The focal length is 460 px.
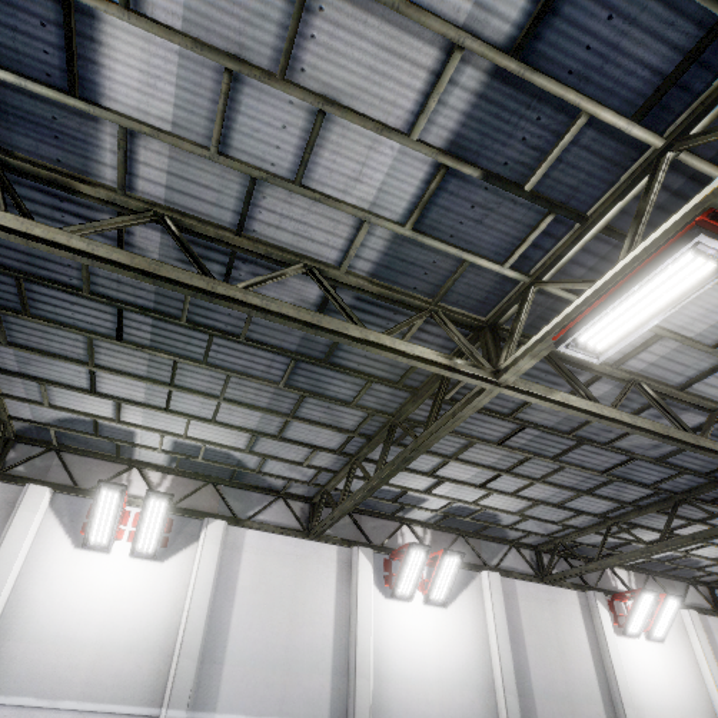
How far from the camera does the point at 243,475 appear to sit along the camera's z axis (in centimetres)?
1142

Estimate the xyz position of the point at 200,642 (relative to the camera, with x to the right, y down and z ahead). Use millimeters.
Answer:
(-3370, 6058, 9026)

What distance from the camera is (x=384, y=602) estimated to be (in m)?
11.5

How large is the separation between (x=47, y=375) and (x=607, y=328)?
30.0ft

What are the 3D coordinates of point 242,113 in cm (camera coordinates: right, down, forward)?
(-122, -249, 483)

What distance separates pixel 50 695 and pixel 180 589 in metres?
2.88

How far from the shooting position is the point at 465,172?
5250 millimetres

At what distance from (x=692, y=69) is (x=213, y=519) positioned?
11.0m

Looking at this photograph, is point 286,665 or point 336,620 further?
point 336,620

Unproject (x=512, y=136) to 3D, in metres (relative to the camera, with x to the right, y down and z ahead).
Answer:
(1.55, -2.25, 5.05)

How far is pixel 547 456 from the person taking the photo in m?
10.2

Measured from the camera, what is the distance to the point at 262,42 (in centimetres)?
437

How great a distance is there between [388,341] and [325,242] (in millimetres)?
1510

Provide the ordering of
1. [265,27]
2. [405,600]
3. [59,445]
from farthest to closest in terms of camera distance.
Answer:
[405,600], [59,445], [265,27]

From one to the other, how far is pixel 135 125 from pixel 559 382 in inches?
286

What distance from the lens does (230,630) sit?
9606 millimetres

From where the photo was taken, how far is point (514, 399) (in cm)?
860

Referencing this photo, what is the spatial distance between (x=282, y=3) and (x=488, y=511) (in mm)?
11980

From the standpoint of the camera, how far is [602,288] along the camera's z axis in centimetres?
515

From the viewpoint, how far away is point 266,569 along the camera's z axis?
1070 centimetres

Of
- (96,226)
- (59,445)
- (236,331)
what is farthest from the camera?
(59,445)

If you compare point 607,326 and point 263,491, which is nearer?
point 607,326

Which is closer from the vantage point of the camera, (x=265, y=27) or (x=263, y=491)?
(x=265, y=27)
